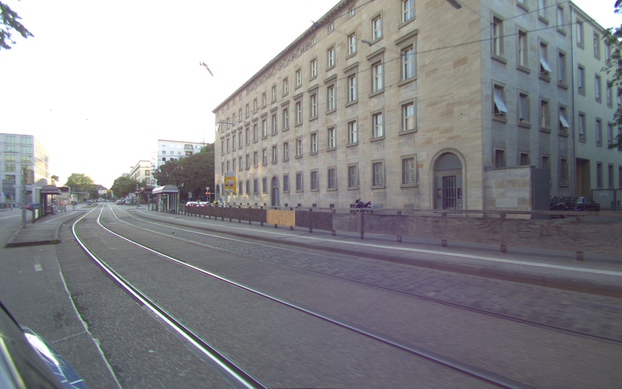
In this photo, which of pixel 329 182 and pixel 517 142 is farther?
pixel 329 182

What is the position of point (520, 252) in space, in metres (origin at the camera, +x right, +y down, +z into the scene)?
(5.12, 1.38, 7.72)

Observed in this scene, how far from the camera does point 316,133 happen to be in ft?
118

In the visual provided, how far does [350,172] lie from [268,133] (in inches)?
764

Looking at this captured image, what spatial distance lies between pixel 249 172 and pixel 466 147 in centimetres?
3739

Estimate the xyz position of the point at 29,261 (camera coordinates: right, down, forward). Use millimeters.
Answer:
(-7339, 1754, 8570)

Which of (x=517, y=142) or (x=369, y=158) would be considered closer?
(x=517, y=142)

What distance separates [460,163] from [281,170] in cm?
2557

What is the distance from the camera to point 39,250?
10733 millimetres

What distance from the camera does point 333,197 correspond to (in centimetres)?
3341

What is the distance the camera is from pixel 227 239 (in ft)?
42.7

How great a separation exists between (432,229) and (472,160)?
46.3 ft

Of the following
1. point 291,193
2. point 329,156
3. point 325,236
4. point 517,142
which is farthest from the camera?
point 291,193

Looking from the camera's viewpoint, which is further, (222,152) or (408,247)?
(222,152)

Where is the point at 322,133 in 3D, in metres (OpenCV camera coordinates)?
(1.74, -6.31, 35.11)

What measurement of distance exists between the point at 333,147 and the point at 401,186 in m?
10.4

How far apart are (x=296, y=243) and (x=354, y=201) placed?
2083cm

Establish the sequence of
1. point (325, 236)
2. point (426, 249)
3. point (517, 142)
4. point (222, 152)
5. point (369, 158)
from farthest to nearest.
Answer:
1. point (222, 152)
2. point (369, 158)
3. point (517, 142)
4. point (325, 236)
5. point (426, 249)

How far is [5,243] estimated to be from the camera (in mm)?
12946

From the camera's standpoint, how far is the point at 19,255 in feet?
31.9

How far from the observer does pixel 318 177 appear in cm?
3571

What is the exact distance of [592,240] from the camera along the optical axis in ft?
21.3

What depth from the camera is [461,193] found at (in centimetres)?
2180
